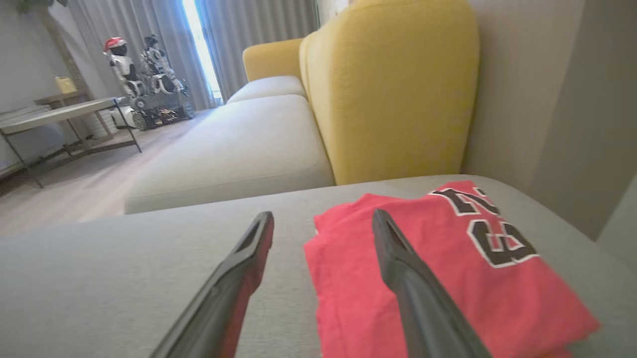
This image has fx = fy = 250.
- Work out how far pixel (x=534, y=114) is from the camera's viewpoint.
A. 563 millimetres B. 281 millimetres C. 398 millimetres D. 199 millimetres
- C
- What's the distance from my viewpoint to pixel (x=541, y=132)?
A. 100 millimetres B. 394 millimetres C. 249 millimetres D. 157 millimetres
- B
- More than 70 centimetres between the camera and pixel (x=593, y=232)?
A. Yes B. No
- B
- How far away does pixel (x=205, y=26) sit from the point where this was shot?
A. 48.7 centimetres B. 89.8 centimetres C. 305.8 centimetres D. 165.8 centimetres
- C
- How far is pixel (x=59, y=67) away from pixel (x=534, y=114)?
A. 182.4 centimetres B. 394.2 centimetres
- B
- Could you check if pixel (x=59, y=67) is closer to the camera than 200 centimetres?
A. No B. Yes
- A
